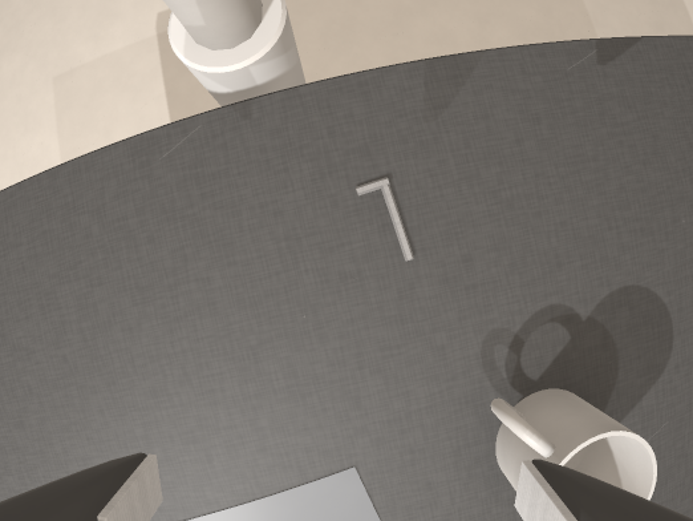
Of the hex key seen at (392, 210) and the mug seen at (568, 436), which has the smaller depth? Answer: the mug
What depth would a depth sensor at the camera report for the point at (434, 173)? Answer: approx. 33 centimetres
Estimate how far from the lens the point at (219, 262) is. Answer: approx. 33 centimetres
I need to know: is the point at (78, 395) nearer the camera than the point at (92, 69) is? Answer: yes
